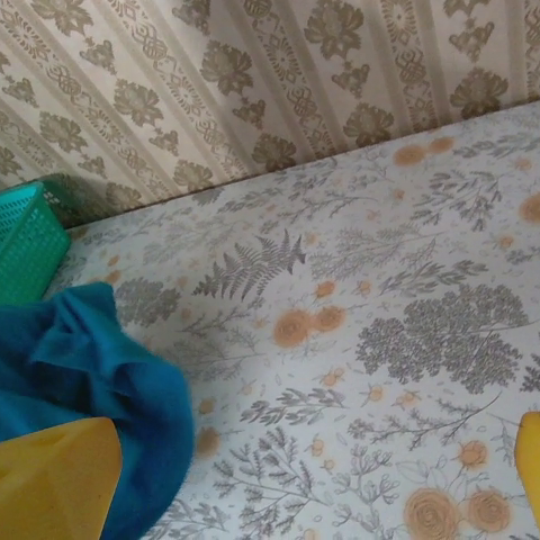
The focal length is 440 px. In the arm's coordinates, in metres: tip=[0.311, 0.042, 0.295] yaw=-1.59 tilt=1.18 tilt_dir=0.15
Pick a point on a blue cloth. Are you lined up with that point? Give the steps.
Blue cloth: at (45, 365)
Going straight down, the gripper lands: below the image
Error right in the image: about -0.278 m
Error up in the image: about 0.135 m
Image right, in the arm's axes = (cos(yaw), sin(yaw)) = (cos(-1.59), sin(-1.59)) = (-0.019, -1.000)
Image up, in the arm's axes = (-sin(yaw), cos(yaw)) = (1.000, -0.019)
Move = error right * image right + error up * image up = -0.278 * (-0.019, -1.000) + 0.135 * (1.000, -0.019) = (0.140, 0.275) m
New position = tip + move = (0.311, 0.042) + (0.140, 0.275) = (0.451, 0.317) m
Distance to move = sqrt(0.140^2 + 0.275^2) = 0.309 m
Lined up (within 0.02 m)? 0.309 >= 0.02, so no
